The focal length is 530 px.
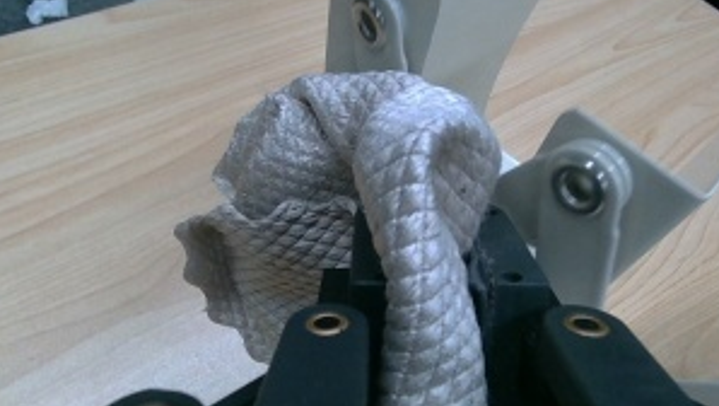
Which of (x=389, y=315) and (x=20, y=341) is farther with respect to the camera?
(x=20, y=341)

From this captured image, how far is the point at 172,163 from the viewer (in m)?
0.252

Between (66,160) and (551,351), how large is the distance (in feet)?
0.796

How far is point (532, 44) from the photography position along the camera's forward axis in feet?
1.125

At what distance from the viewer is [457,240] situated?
90 mm

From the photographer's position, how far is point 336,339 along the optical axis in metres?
0.070

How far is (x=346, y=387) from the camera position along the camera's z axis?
0.198ft

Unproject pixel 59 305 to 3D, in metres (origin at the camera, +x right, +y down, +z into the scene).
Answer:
(-0.118, 0.040, 0.207)

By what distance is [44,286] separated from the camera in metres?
0.210

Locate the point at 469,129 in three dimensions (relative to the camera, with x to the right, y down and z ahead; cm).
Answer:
(1.8, -1.2, 8.8)

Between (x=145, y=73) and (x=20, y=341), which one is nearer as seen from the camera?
(x=20, y=341)

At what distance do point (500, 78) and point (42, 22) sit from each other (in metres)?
1.189

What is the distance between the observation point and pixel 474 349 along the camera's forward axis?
0.076 metres

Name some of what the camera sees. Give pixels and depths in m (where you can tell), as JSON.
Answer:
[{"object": "bolted joint", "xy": [372, 22]}, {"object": "cloth", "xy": [394, 201], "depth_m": 0.080}]

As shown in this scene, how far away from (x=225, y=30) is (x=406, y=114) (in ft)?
0.830

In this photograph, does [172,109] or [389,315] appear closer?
[389,315]

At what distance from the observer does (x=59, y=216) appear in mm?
229
